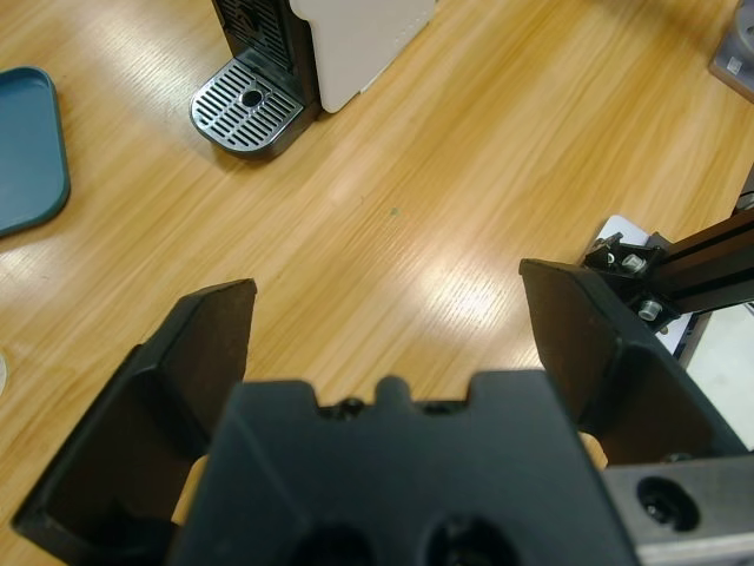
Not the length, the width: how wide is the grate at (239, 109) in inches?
About 3.2 in across.
